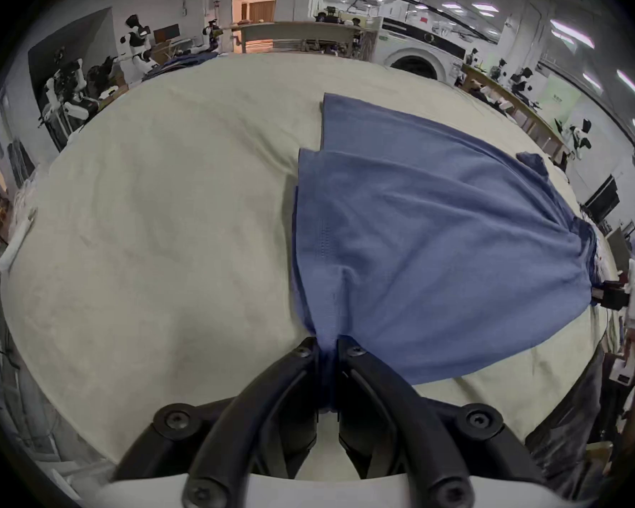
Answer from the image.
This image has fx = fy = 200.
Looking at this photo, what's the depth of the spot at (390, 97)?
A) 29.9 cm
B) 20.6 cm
A) 29.9 cm
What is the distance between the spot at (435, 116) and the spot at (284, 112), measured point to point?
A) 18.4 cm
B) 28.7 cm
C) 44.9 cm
B) 28.7 cm
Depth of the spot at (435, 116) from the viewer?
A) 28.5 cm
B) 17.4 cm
A) 28.5 cm
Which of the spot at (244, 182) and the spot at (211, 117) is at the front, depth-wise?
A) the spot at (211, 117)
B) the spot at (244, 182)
B) the spot at (244, 182)
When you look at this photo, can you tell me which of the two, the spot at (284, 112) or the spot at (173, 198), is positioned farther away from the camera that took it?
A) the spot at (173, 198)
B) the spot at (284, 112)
B) the spot at (284, 112)
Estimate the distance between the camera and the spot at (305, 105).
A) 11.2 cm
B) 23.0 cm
B) 23.0 cm
